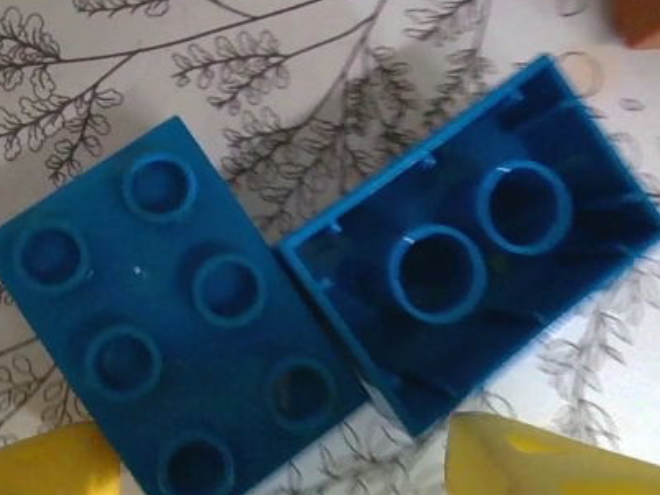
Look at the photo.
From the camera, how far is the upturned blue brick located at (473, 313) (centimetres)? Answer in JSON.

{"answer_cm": 9.7}

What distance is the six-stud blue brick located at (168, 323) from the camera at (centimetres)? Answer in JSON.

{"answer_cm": 8.3}

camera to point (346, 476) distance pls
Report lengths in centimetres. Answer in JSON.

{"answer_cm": 10.6}

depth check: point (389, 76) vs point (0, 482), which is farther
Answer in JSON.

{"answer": "point (389, 76)"}

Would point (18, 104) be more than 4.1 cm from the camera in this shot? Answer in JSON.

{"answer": true}

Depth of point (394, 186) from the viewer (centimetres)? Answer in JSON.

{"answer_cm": 9.6}

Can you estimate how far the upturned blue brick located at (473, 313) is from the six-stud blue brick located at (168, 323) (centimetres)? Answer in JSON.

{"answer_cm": 4.4}

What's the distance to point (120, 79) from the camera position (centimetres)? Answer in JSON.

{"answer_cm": 10.2}

